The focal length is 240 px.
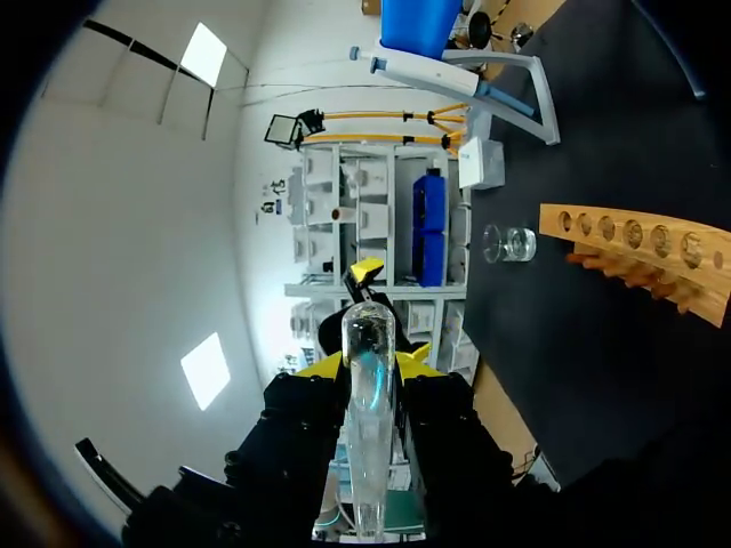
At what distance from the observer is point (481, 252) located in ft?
1.95

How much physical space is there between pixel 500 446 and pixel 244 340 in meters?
2.92

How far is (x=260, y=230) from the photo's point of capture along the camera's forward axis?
236.6 centimetres

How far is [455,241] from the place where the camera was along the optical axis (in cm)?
203.7

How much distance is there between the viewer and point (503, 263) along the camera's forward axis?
47.3cm

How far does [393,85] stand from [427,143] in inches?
42.99

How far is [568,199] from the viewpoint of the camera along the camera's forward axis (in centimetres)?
24.8

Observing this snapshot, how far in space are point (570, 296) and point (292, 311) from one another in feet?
6.90

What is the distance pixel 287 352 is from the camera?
105.03 inches

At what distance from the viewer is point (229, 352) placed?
220.0cm

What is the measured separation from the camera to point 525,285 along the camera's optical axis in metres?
0.38

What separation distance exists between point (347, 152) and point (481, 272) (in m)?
1.79

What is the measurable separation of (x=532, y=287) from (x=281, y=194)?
239.7cm

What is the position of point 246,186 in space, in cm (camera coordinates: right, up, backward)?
(-134.9, 87.8, -226.7)

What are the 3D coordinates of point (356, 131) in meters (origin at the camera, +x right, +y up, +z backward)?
(-0.132, 1.313, -2.073)

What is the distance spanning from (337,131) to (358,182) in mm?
849

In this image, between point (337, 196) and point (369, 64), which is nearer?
point (337, 196)

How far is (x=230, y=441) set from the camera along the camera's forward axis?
1.86m

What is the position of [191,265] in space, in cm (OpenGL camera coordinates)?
(-155.7, 1.8, -167.6)

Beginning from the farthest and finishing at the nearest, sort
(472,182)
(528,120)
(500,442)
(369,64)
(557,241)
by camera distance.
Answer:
(369,64) → (500,442) → (472,182) → (557,241) → (528,120)

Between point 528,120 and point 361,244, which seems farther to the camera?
point 361,244

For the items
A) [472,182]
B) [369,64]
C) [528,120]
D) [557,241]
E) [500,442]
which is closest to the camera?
[528,120]

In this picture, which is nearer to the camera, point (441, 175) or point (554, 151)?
point (554, 151)
